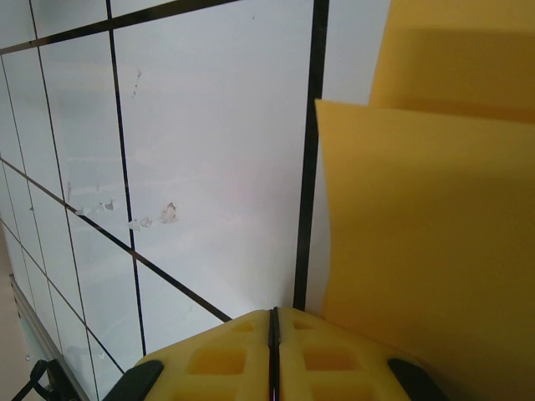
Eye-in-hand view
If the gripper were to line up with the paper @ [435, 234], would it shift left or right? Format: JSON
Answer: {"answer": "right"}
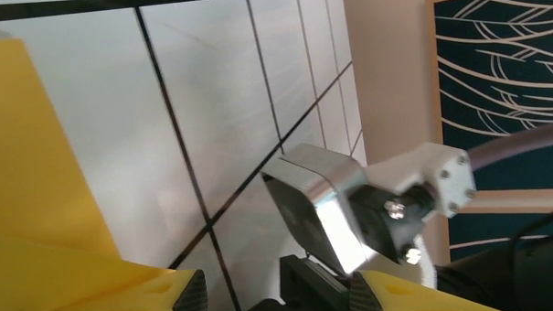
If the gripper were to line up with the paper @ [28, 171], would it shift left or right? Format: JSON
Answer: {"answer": "left"}
